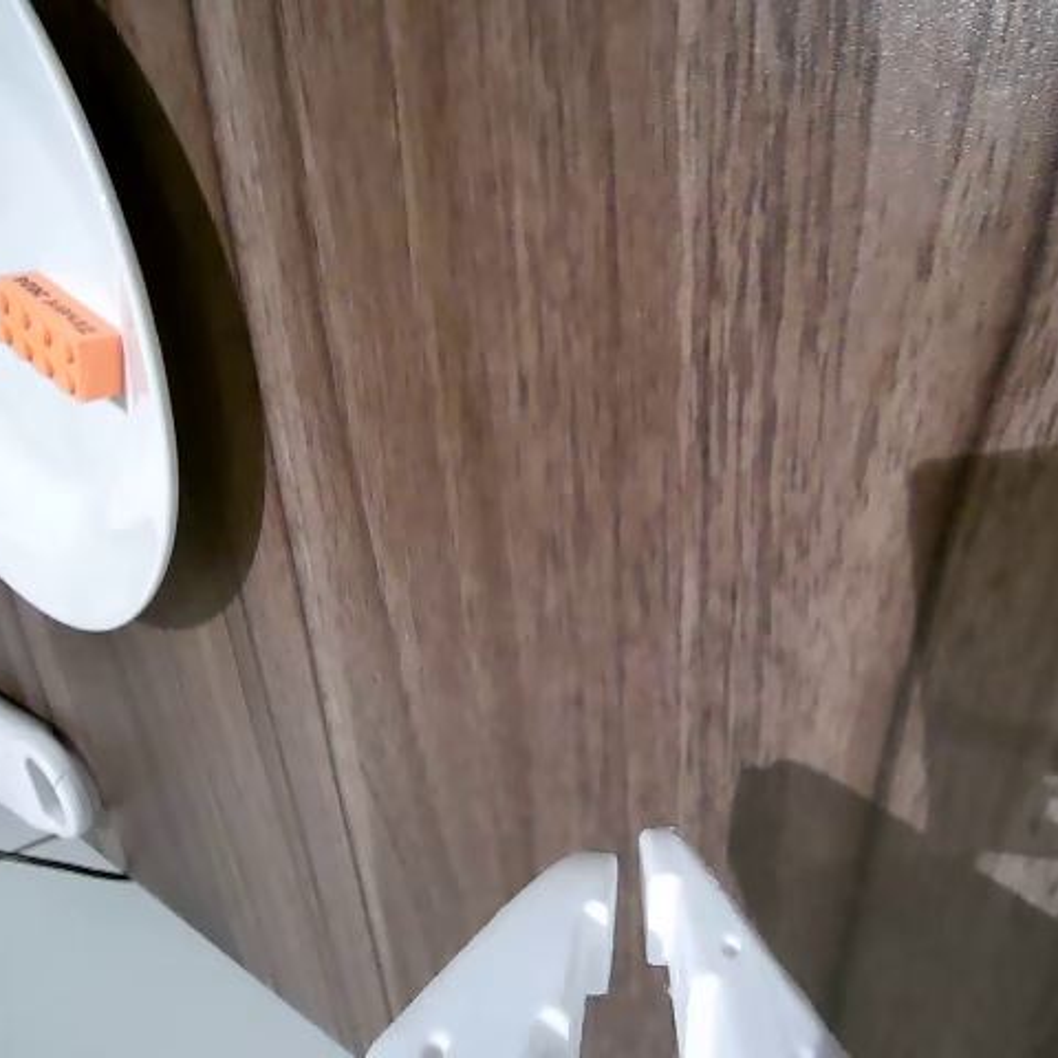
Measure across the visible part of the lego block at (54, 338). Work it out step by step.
Actual size ≈ 2.0 cm
Opposite edges: (33, 367), (82, 304)
Size in pixels = sqrt((82 - 33)^2 + (367 - 304)^2) = 80 px
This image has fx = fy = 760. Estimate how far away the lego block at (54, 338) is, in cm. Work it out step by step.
Depth = focal length * actual size / size in pixels = 760 * 2.0 / 80 = 19.0 cm
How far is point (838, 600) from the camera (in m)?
0.114
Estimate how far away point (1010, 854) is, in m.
0.113
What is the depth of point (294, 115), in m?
0.144
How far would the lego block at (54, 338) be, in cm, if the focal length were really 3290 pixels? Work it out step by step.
Depth = focal length * actual size / size in pixels = 3290 * 2.0 / 80 = 82.2 cm
